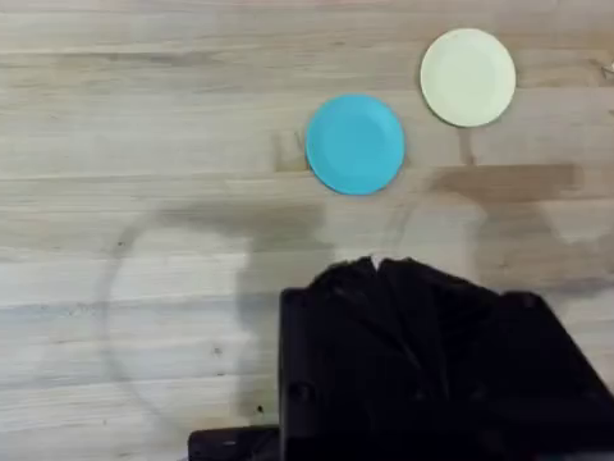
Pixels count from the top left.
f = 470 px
Measured from the camera, the cream-yellow plate at (467,78) is 22.3in away.
Weighing point (46,329) against point (608,182) for camera distance, the nearer is point (46,329).
The teal-blue plate at (354,145) lies at roughly 21.4in from the camera.
